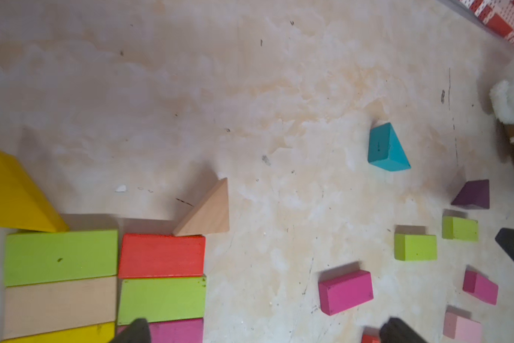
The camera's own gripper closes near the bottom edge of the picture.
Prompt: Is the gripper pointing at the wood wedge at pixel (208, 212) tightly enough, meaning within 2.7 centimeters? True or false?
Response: false

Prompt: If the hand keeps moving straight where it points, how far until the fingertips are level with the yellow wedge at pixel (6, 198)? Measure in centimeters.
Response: roughly 6.6 centimeters

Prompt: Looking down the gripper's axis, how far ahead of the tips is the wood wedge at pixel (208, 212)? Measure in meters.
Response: roughly 0.103 meters

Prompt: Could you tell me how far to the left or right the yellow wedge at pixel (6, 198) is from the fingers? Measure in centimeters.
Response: 14.9 centimeters to the left

